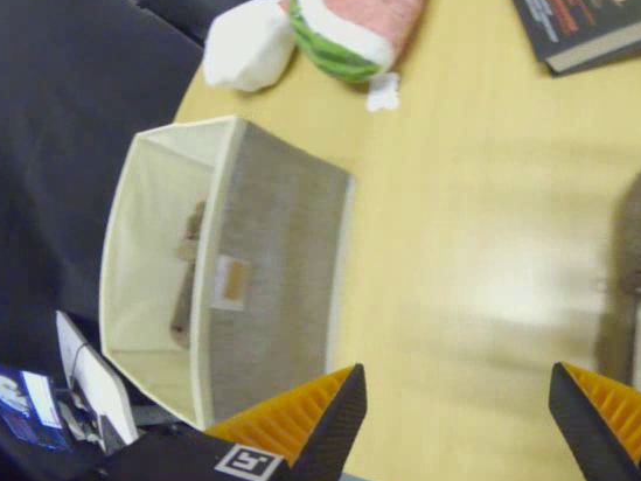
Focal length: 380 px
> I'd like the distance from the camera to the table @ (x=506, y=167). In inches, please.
About 11.8 inches.
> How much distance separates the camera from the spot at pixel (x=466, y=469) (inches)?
About 11.0 inches.
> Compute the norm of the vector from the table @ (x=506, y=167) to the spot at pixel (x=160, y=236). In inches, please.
About 15.2 inches.
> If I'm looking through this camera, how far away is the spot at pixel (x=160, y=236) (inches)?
About 16.6 inches.
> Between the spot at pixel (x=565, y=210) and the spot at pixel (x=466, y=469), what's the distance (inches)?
About 11.8 inches.
